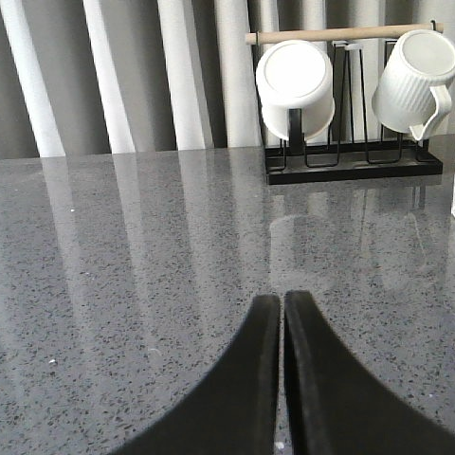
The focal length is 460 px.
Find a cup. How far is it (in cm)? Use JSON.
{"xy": [410, 100], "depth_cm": 52.9}
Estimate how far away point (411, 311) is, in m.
0.324
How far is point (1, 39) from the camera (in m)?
0.711
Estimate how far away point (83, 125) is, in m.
0.764
